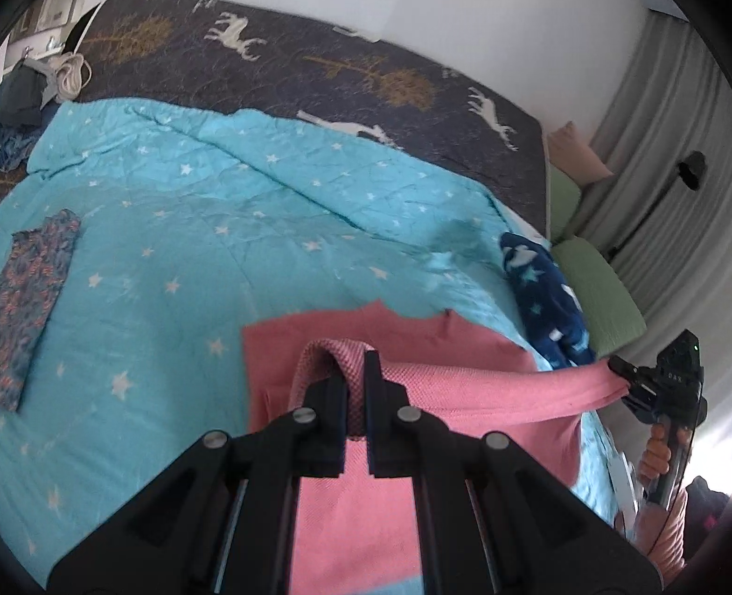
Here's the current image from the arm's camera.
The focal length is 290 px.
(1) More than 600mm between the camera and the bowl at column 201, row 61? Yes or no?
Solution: I don't see a bowl.
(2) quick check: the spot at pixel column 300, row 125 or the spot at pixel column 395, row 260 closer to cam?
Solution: The spot at pixel column 395, row 260 sits closer.
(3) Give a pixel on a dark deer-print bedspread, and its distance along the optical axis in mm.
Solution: column 321, row 72, 651mm
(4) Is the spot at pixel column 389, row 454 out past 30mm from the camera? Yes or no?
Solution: yes
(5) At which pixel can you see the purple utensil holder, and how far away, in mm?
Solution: I can't answer that: there isn't a purple utensil holder in the photo.
